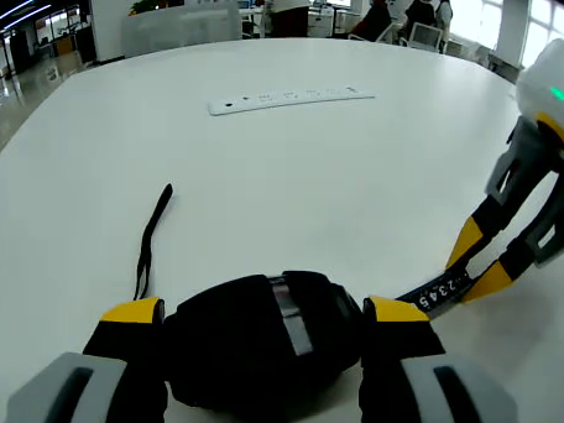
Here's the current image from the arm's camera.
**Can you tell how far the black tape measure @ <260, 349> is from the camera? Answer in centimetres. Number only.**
7.7

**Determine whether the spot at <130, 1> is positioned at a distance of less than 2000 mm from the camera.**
No

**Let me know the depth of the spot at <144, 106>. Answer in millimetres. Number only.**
363

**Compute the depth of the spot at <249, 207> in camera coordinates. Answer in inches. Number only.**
8.7

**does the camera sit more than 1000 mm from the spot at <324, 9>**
Yes

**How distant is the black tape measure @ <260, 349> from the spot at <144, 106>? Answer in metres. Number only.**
0.421

